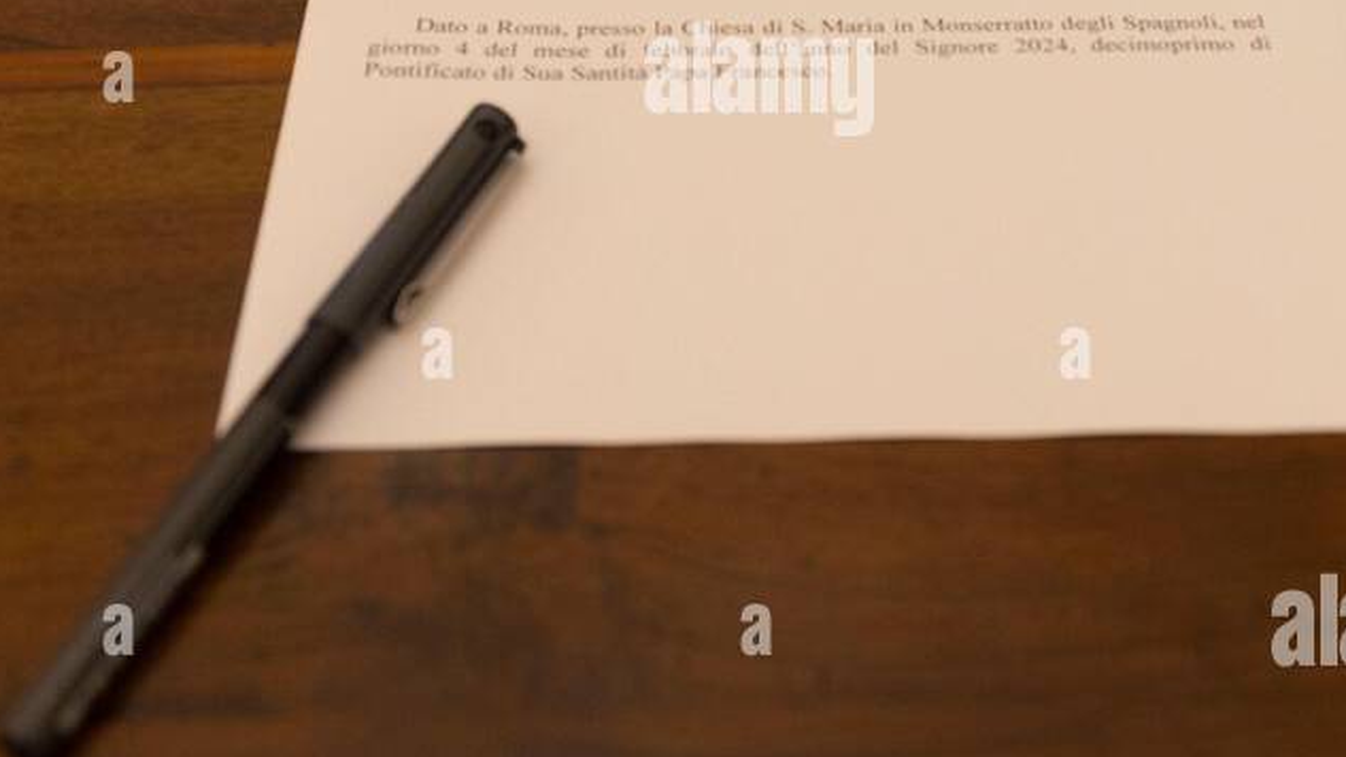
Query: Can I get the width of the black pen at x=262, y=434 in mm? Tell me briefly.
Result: About 10 mm.
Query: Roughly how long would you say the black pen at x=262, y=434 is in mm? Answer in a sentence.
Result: That's around 135 mm.
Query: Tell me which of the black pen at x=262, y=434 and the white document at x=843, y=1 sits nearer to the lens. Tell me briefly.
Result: the black pen
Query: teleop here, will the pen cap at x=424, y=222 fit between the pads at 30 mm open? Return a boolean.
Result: true
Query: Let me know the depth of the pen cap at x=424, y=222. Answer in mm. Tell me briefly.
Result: Roughly 401 mm.
